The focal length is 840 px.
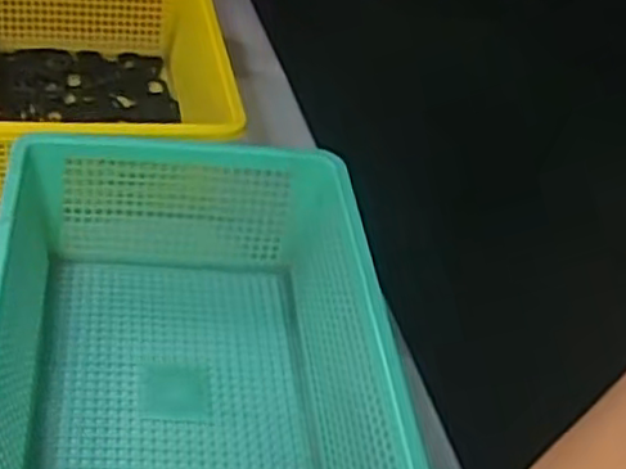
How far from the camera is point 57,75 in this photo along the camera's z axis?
79.6 centimetres

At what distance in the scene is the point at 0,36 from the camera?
2.616 feet

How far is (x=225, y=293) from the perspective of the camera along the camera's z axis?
63.7 cm

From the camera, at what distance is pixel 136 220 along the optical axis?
619mm

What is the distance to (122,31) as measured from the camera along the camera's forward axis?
2.781 feet

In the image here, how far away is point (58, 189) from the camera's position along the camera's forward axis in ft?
1.929

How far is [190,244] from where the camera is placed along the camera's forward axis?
0.637 metres

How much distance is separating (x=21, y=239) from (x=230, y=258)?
0.587 ft

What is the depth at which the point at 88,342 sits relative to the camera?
56.7 cm

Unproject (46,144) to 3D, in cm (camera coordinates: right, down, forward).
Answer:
(-18.7, -6.4, 56.8)

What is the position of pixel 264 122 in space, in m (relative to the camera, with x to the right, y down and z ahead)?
(-0.054, -0.117, 0.887)

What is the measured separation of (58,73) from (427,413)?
0.475 m

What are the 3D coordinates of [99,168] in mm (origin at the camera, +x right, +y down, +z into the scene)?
(-153, -47, 586)

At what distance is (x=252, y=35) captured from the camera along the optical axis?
36.51 inches

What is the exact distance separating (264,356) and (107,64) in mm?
385
